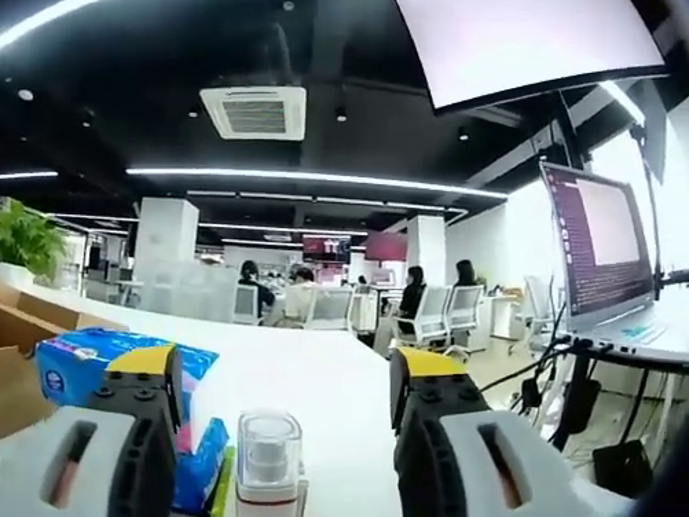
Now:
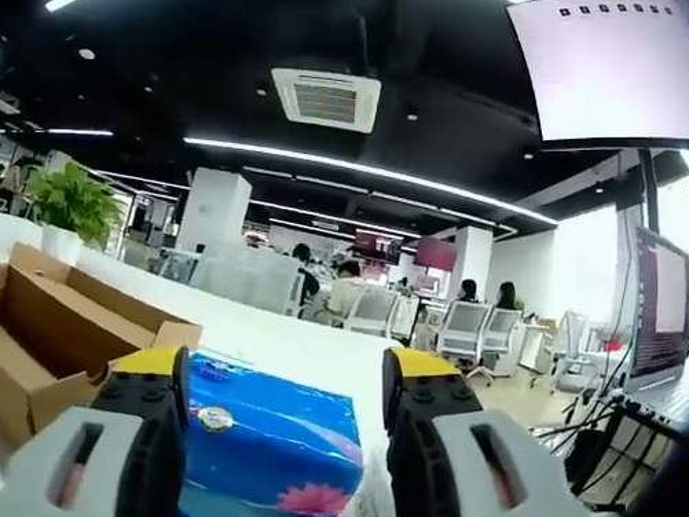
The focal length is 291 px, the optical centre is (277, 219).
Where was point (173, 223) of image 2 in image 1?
[128, 257]
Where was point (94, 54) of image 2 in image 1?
[32, 94]
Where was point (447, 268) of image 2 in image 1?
[401, 259]
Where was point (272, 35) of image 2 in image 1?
[197, 57]
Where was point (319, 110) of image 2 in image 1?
[251, 125]
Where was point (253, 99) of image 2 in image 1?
[187, 122]
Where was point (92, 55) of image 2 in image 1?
[31, 96]
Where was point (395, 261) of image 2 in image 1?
[346, 260]
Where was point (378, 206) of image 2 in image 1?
[326, 211]
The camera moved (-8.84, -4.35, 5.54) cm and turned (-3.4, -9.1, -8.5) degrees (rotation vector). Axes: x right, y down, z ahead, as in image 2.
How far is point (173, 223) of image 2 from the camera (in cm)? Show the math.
In image 1: (128, 257)
Lens distortion: too large to triangulate
Depth by eye ~ 490.8 cm
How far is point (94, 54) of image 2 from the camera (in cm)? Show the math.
In image 1: (32, 94)
Lens distortion: too large to triangulate
Depth by eye ~ 256.1 cm
